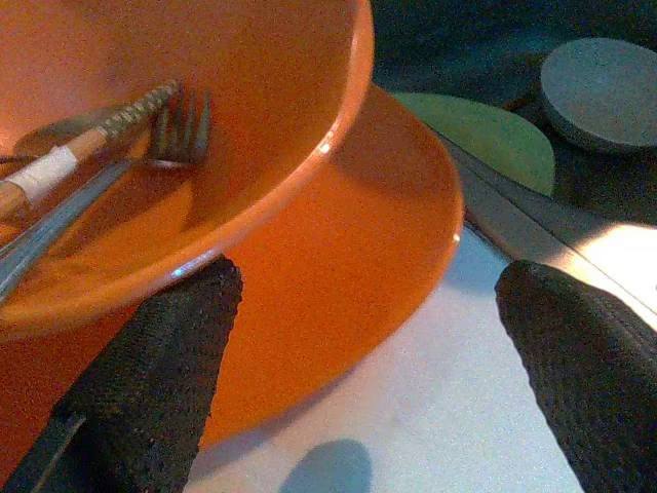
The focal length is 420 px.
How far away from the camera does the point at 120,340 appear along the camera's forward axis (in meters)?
0.065

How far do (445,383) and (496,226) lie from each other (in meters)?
0.073

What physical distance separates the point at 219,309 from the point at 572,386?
66 mm

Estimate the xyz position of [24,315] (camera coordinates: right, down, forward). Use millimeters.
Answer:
(-55, 12, 73)

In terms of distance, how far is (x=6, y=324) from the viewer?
73 mm

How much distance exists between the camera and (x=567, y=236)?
0.178m

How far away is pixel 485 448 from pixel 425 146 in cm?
11.4

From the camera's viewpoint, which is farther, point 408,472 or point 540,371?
point 408,472

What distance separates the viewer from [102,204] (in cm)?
14.5

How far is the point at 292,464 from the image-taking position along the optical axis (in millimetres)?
130

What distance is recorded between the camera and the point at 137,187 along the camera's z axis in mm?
151

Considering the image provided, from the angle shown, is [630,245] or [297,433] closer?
[297,433]

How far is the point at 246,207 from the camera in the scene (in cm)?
8.8

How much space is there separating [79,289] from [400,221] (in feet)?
0.356

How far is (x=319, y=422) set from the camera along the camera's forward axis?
13.6 centimetres

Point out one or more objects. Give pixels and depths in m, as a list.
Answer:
- wooden-handled utensil [63,169]: 0.123 m
- metal fork [176,128]: 0.163 m

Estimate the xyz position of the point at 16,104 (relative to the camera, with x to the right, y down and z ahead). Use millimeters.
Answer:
(-125, -56, 163)

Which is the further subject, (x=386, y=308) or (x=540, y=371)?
(x=386, y=308)
